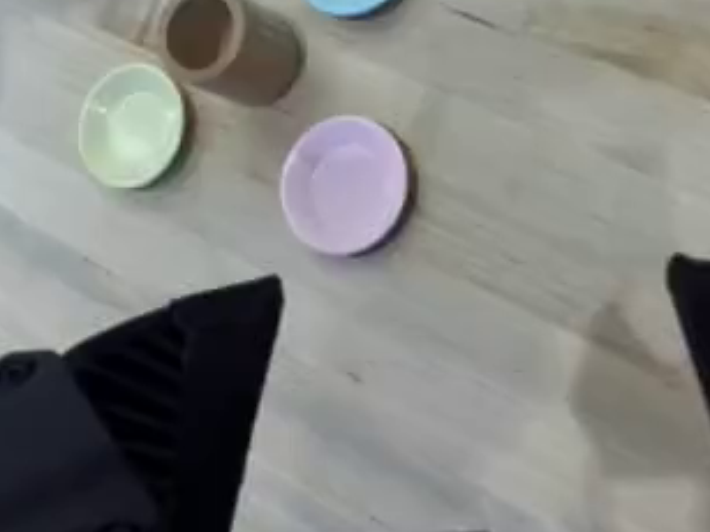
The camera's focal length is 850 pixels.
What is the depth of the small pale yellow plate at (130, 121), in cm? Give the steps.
Actual size: about 7.8 cm
Edge pixels: (132, 63), (132, 186)
Apparent size = 186 - 63 = 123 px
Distance from the camera = focal length * actual size / apparent size = 850 * 7.8 / 123 = 53.9 cm
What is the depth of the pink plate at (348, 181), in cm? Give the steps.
Actual size: about 7.9 cm
Edge pixels: (344, 116), (344, 255)
Apparent size = 255 - 116 = 139 px
Distance from the camera = focal length * actual size / apparent size = 850 * 7.9 / 139 = 48.3 cm
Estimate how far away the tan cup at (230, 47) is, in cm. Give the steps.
Actual size: about 7.9 cm
Edge pixels: (163, 14), (294, 79)
Apparent size = sqrt((294 - 163)^2 + (79 - 14)^2) = 146 px
Distance from the camera = focal length * actual size / apparent size = 850 * 7.9 / 146 = 46.0 cm
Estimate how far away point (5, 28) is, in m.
0.586
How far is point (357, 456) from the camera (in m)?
0.465
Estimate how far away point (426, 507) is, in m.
0.448
